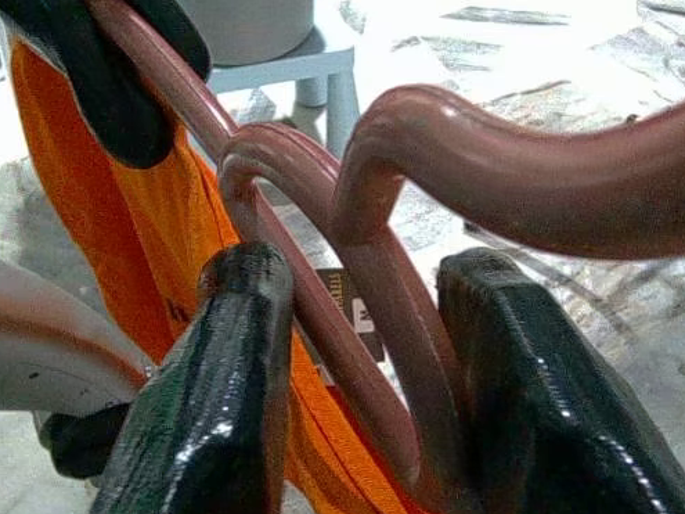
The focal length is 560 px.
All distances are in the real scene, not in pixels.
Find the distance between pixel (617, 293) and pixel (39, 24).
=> 37.0in
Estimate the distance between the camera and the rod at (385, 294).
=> 3.1in
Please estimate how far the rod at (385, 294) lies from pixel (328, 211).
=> 0.6in
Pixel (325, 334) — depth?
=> 3.8in
